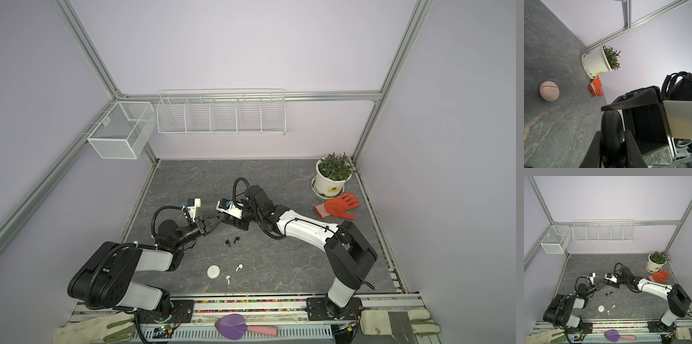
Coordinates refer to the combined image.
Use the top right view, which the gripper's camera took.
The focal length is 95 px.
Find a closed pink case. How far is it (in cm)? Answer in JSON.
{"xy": [549, 91], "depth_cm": 23.1}
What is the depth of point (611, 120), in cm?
8.0
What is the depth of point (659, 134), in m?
0.131
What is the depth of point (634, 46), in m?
0.815
